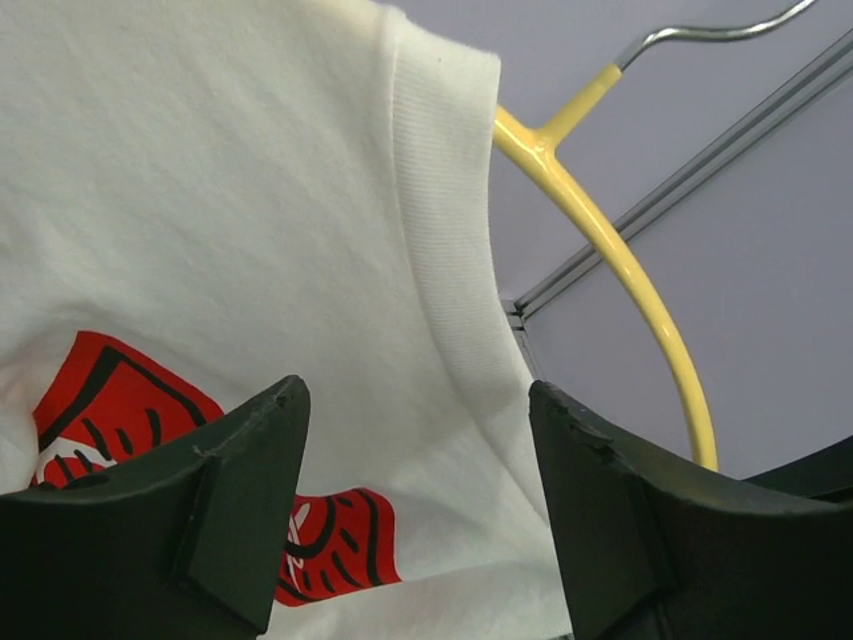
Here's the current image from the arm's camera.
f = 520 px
the white t-shirt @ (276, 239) offset from the jaw tips along pointing direction = 3.3 cm
the white t-shirt L-R distance from jaws = Left 4.2 cm
